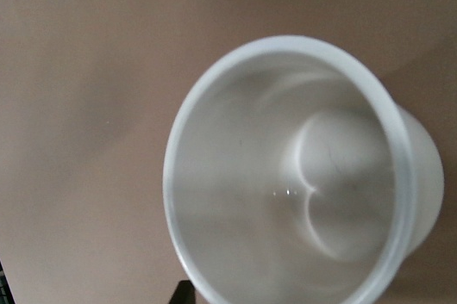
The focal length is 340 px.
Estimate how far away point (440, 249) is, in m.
0.157
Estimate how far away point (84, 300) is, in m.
0.438
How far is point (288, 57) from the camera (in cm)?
11.0
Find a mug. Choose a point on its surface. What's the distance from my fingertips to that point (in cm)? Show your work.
Where the fingertips would meet: pixel (231, 296), depth ≈ 16.4 cm
Mug: pixel (294, 183), depth ≈ 18.0 cm
Forward = object depth - fingertip depth = 18.0 - 16.4 = 1.6 cm
Right of the fingertips ≈ 3.3 cm
Down from the fingertips ≈ -5.5 cm
Total distance = √(forward² + right² + down²) = √(1.6² + 3.3² + (-5.5)²) = 6.6 cm
